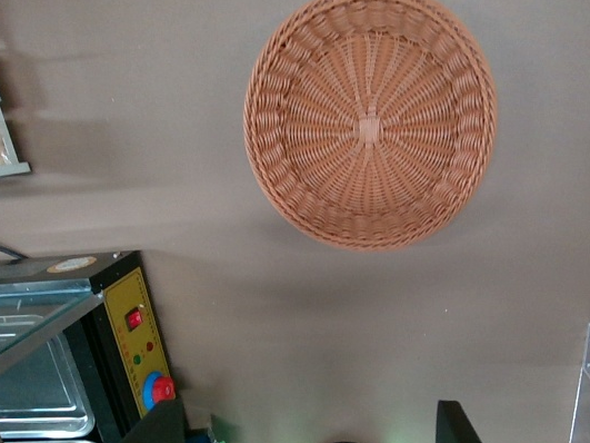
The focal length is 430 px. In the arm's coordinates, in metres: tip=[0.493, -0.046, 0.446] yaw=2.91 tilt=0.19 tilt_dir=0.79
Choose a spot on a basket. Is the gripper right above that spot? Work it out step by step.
Basket: at (370, 119)
Spot straight below the gripper: (366, 203)
Gap right in the picture: about 0.005 m
Gap up in the picture: about 0.105 m
Picture right, in the arm's axes = (cos(yaw), sin(yaw)) = (cos(2.91), sin(2.91)) = (-0.973, 0.230)
Picture up, in the arm's axes = (-sin(yaw), cos(yaw)) = (-0.230, -0.973)
Move = gap right * picture right + gap up * picture up = 0.005 * (-0.973, 0.230) + 0.105 * (-0.230, -0.973) = (-0.029, -0.101) m
Target = tip + move = (0.493, -0.046) + (-0.029, -0.101) = (0.464, -0.147) m
Length of the move = sqrt((-0.029)^2 + (-0.101)^2) = 0.105 m
Lined up (within 0.02 m)? 0.105 >= 0.02, so no
